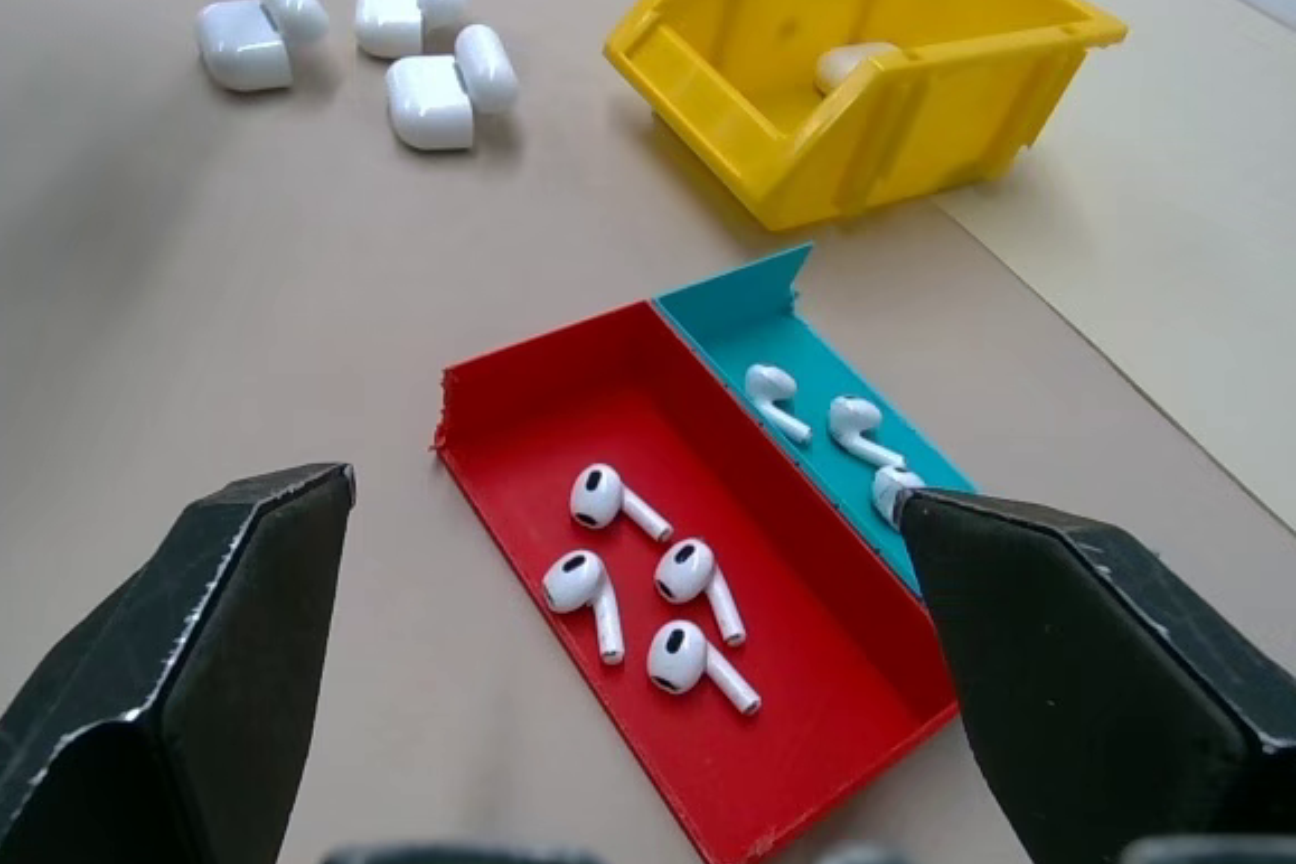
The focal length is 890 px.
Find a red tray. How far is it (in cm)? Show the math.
Location: (840, 656)
Endpoints: (564, 643), (808, 481)
Size in the image = sqrt((808 - 564)^2 + (643 - 481)^2) = 293 px
Actual size: about 7.7 cm
Distance = focal length * actual size / size in the image = 890 * 7.7 / 293 = 23.4 cm
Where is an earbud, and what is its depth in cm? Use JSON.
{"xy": [681, 656], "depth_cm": 21.4}
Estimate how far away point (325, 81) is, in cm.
37.5
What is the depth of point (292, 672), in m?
0.079
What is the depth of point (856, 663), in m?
0.228
